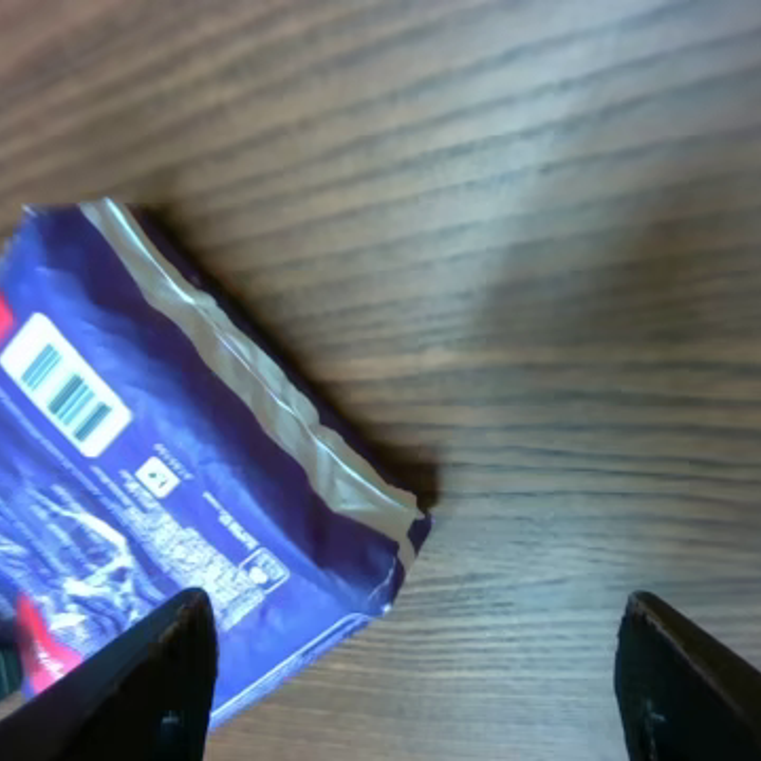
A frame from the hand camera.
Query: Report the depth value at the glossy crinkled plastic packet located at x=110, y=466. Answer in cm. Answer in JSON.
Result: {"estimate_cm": 16.4}
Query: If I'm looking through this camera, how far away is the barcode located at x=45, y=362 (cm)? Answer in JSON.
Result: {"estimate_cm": 16.0}
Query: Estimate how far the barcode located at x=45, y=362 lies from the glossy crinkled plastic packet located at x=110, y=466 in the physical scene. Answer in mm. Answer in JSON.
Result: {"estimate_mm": 29}
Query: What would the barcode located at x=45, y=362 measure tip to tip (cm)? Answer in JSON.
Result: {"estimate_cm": 3.2}
